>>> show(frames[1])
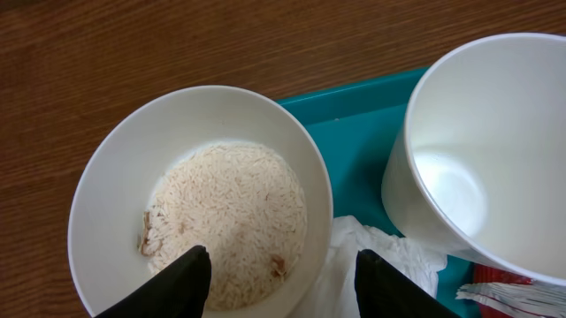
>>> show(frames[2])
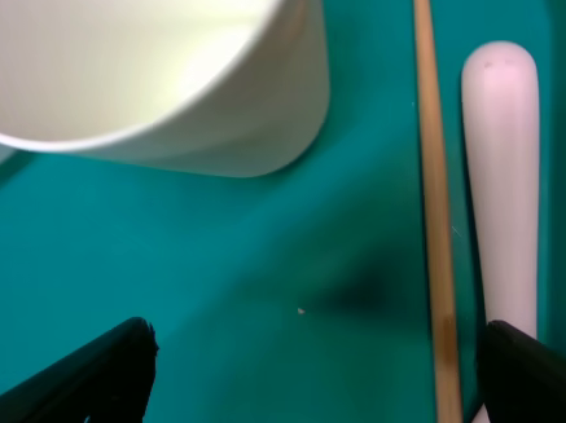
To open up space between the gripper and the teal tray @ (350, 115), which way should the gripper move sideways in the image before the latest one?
Left
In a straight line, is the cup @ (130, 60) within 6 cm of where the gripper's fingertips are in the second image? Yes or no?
No
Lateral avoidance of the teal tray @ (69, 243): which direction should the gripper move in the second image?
Right
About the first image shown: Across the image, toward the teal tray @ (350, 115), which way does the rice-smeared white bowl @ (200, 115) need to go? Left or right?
Right
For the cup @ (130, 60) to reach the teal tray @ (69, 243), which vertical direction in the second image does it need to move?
Down
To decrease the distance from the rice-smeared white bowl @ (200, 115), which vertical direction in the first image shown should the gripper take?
Up
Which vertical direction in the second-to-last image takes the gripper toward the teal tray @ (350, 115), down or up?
Up
